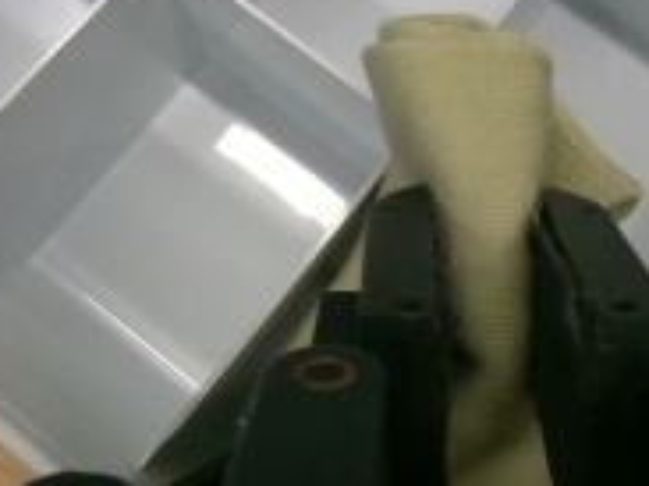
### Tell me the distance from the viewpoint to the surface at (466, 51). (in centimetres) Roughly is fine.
10

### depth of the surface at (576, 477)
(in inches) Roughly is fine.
3

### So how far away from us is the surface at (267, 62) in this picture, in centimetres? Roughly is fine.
17

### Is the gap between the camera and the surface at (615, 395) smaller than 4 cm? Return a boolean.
False

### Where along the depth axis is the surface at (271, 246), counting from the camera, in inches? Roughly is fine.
8

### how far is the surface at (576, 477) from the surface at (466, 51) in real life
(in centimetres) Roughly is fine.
5

